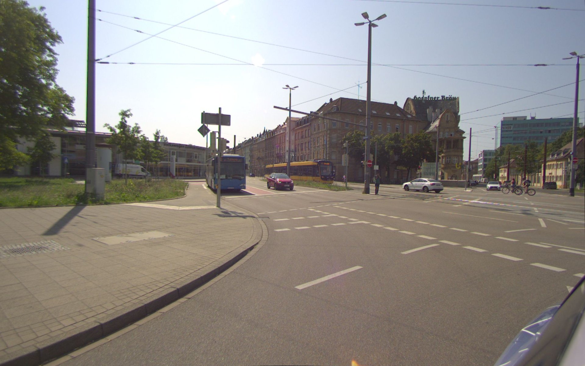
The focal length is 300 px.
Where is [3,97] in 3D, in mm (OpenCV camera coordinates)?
(-24734, -6799, 26209)

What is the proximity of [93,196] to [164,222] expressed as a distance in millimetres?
6049

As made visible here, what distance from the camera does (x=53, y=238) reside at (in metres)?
6.55

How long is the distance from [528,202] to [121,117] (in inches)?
1090

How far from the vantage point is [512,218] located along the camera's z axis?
11124mm

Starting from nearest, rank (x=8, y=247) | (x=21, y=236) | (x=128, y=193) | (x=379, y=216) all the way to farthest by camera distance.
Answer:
(x=8, y=247)
(x=21, y=236)
(x=379, y=216)
(x=128, y=193)

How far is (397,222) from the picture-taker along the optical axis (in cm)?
986

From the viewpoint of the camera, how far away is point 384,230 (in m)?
8.45

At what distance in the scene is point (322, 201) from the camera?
56.3ft

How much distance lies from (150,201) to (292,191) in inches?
487

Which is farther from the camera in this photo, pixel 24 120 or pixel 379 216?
pixel 24 120

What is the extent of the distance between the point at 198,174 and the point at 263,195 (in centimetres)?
5344

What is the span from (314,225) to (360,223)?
159cm

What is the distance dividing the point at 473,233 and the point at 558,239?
1802 millimetres

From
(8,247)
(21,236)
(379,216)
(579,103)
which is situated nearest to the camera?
(8,247)

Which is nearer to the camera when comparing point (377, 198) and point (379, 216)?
point (379, 216)

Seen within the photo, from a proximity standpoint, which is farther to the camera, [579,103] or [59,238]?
[579,103]

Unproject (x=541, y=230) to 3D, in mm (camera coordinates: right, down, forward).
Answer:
(7309, 1419, 8747)

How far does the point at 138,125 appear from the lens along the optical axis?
21.5 metres

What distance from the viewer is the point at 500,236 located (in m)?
7.70

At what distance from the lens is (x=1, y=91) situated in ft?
79.2

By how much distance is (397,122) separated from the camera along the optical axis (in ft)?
244

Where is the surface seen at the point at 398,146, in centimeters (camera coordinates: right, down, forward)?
(2581, -753, 7119)
